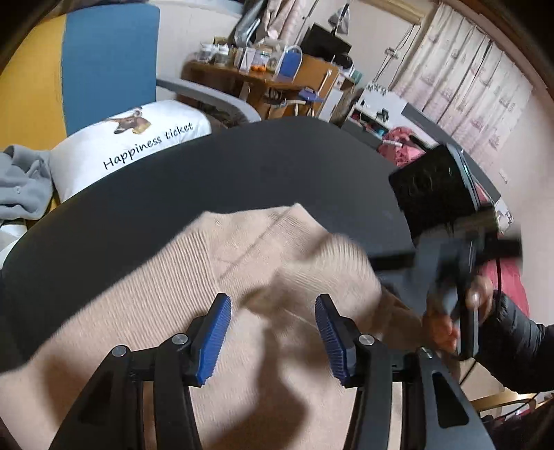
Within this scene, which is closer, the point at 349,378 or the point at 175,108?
the point at 349,378

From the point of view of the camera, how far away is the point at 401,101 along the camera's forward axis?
181.2 cm

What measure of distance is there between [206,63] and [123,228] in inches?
44.49

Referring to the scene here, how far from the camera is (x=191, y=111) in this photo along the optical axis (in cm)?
53.5

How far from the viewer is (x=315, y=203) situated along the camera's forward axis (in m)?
0.344

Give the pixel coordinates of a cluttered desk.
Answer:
[270,76]

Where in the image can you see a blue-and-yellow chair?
[104, 62]

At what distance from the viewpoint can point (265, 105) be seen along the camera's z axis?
2.955ft

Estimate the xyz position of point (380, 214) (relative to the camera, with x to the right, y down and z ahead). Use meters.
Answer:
(0.219, -0.054, 0.395)

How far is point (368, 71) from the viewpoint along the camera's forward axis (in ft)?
6.031

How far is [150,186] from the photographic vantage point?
244 mm

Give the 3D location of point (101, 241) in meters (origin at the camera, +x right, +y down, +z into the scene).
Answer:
(-0.187, 0.001, 0.178)

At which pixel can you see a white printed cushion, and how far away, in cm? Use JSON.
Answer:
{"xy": [138, 135], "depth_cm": 40.8}

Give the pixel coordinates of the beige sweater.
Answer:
[207, 277]

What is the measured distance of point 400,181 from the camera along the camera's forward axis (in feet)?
0.552

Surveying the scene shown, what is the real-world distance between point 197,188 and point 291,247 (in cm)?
15.3

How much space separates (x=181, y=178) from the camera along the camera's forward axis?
0.274m

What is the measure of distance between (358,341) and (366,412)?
3.4 cm

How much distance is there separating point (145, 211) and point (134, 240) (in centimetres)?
4.3

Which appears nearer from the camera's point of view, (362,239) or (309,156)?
(362,239)

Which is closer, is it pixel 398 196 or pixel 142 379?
pixel 142 379
